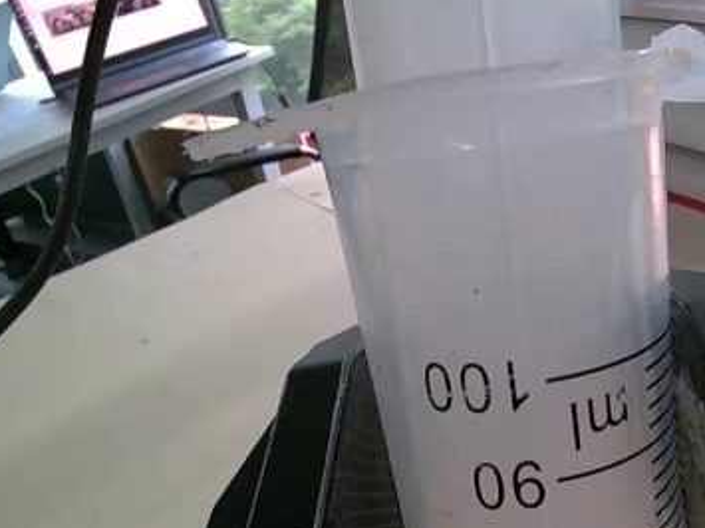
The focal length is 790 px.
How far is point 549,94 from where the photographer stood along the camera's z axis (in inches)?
2.62

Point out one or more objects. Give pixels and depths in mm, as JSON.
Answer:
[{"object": "syringe", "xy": [503, 324], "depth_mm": 71}]

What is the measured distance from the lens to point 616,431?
2.89 inches

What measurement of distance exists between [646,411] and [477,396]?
18 mm

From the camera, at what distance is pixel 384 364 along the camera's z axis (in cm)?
7.9

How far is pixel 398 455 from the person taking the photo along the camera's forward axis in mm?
81

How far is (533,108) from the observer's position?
67 millimetres

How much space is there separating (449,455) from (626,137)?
0.035 meters

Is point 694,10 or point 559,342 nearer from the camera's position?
point 559,342

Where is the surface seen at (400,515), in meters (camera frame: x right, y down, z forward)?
(0.005, 0.028, 0.086)

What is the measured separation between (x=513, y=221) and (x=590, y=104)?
0.012 meters

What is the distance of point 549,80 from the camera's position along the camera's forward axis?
2.61 inches

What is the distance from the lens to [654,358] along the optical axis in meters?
0.075

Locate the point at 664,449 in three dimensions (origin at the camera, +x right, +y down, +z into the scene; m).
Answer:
(0.032, 0.019, 0.078)

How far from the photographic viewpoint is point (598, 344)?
0.235ft

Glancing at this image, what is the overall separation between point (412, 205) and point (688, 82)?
2.8 centimetres

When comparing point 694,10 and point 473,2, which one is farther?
point 694,10
